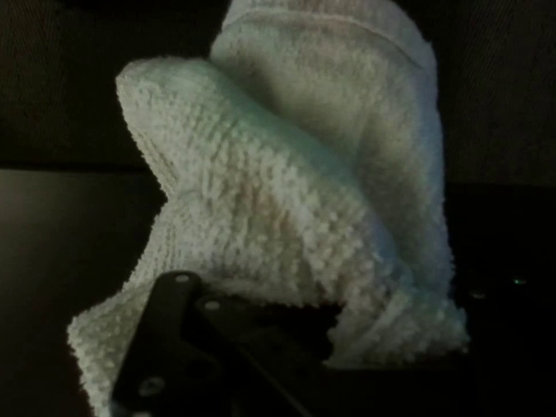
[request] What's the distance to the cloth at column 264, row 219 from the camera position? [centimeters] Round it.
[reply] About 12cm.
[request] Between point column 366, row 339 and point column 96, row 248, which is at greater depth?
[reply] Point column 96, row 248.
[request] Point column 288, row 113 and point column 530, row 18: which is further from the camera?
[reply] Point column 530, row 18.
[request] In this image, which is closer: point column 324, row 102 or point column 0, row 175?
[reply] Point column 324, row 102.
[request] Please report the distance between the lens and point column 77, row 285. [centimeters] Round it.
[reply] About 23cm.
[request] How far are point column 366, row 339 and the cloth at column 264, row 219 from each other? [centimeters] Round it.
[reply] About 4cm.
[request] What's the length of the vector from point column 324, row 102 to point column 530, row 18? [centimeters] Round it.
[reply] About 77cm.
